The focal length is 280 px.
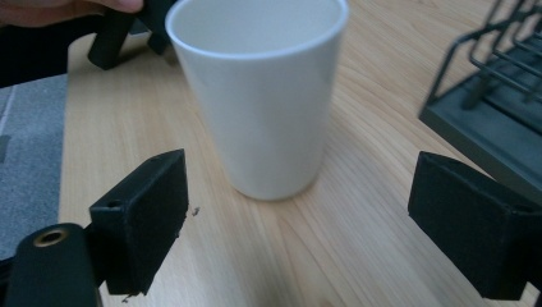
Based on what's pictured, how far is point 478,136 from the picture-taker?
0.575 ft

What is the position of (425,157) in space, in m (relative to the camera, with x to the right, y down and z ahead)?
(0.048, 0.001, 0.085)

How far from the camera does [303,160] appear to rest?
0.147 metres

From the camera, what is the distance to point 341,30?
10.2 centimetres

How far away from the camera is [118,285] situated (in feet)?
0.217

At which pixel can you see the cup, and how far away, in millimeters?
(262, 96), 104 millimeters

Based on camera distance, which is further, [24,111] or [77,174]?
[24,111]

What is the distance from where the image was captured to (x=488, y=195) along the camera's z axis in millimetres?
65

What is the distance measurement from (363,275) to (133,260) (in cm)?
11.8

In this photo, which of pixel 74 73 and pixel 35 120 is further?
pixel 35 120

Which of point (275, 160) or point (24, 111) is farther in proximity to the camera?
point (24, 111)

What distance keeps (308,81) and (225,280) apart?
109 millimetres

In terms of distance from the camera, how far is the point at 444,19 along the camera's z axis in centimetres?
30.3

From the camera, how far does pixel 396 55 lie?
0.265 metres

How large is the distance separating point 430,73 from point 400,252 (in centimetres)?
17.2

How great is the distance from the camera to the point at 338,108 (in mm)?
223

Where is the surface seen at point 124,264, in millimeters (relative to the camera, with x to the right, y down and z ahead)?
(-34, 26, 64)

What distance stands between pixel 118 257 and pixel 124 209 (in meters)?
0.012
